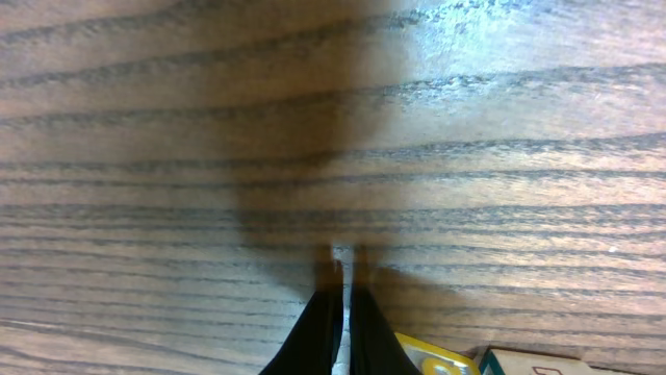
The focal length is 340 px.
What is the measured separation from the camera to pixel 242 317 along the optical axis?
0.100m

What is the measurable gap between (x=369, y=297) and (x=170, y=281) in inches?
2.21

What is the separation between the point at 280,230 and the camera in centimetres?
8.8

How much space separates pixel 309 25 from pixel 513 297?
89 millimetres

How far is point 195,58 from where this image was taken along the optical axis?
0.072 meters

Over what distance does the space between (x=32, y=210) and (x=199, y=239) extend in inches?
1.70

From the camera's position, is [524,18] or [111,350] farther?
[111,350]

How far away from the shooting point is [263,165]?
0.266 feet

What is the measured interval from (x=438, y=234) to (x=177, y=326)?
0.268 ft

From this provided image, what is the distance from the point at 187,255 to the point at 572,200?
0.101 m

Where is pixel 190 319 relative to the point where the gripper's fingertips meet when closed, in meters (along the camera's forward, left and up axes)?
(0.005, 0.042, -0.005)

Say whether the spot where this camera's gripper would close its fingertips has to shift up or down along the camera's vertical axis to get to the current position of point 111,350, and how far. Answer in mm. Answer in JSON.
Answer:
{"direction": "down", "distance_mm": 18}

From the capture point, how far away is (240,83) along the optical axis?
74 millimetres

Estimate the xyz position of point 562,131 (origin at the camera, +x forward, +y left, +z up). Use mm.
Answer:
(77, -52, 13)

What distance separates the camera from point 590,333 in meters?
0.100

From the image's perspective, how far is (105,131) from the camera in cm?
7.9

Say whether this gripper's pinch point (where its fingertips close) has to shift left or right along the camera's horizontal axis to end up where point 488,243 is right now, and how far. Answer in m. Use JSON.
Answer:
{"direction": "right", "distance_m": 0.042}

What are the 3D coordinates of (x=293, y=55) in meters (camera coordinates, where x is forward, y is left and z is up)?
(0.072, 0.008, 0.028)

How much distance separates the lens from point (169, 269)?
94 millimetres

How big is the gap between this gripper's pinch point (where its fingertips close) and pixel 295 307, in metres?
0.011

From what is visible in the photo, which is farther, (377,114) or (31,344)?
(31,344)

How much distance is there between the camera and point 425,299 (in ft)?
0.316

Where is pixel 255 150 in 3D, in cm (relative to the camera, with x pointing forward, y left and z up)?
(8.0, 1.8, 0.9)

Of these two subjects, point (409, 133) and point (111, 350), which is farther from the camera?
point (111, 350)

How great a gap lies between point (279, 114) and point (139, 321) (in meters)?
0.077
